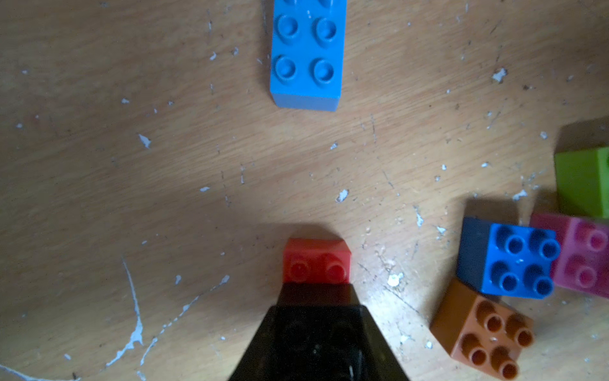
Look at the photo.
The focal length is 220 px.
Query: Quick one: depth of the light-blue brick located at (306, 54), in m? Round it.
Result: Roughly 0.09 m.
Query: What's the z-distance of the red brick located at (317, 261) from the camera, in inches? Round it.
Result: Roughly 4 in from the viewpoint.
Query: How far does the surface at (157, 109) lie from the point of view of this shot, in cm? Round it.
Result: 11 cm.
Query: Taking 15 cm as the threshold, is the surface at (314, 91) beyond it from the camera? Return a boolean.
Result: false
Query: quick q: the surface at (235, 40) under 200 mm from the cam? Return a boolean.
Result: true
